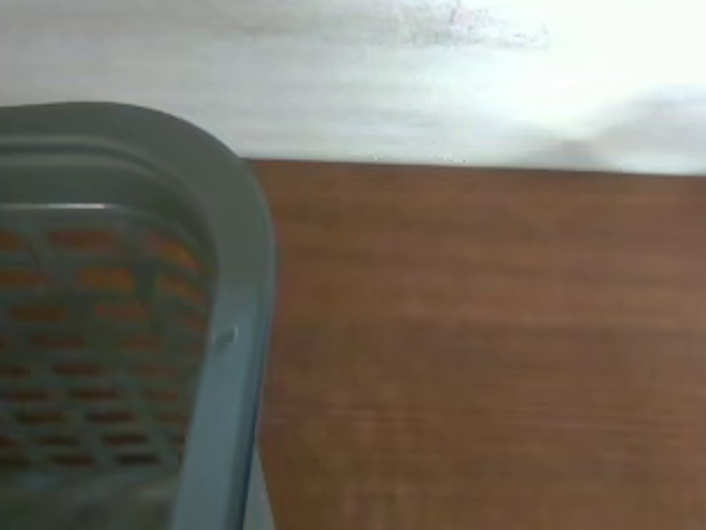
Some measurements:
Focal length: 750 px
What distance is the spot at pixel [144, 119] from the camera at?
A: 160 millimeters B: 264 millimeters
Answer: B
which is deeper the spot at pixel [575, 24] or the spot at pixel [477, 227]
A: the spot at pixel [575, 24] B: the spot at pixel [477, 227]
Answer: B
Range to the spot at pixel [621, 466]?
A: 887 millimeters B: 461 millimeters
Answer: B
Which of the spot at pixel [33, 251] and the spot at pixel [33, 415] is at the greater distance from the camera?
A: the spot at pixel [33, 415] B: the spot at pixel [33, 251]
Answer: A
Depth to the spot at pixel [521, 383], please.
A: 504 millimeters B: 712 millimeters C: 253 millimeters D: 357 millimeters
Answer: A
